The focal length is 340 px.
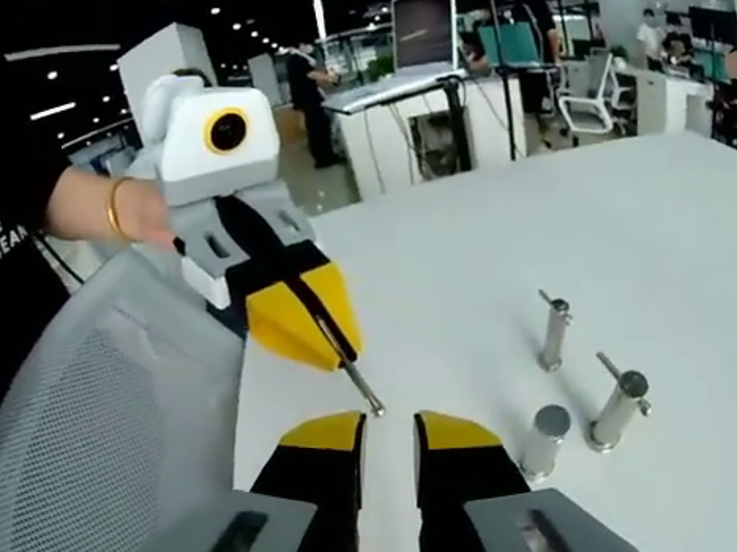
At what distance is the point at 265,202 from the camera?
19.3 centimetres

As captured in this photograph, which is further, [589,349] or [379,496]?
[589,349]

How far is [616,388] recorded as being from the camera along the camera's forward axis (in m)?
0.137

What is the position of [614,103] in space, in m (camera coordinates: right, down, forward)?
(2.515, -1.741, 2.385)

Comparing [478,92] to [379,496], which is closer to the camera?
[379,496]

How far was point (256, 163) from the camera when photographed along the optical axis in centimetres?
18.6

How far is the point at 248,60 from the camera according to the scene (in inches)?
150.30

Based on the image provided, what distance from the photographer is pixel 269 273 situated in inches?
6.03

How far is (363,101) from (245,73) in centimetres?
457.1

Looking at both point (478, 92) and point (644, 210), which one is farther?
point (478, 92)

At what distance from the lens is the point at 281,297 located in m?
0.143

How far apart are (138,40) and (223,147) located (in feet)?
15.624

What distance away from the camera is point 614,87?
2.278 m

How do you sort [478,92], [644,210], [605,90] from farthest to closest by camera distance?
[605,90] → [478,92] → [644,210]

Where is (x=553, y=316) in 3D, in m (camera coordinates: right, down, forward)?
(0.120, 0.027, 0.194)

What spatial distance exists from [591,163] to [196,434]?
0.717 m

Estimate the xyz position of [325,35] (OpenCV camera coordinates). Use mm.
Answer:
(-602, -3311, 3730)

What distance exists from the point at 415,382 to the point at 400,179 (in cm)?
193.3

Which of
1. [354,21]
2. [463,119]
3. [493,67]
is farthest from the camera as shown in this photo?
[354,21]

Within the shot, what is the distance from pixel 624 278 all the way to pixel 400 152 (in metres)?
1.849

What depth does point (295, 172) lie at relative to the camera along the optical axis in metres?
3.698

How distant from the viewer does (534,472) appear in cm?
15.7

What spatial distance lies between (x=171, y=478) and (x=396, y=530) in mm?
198
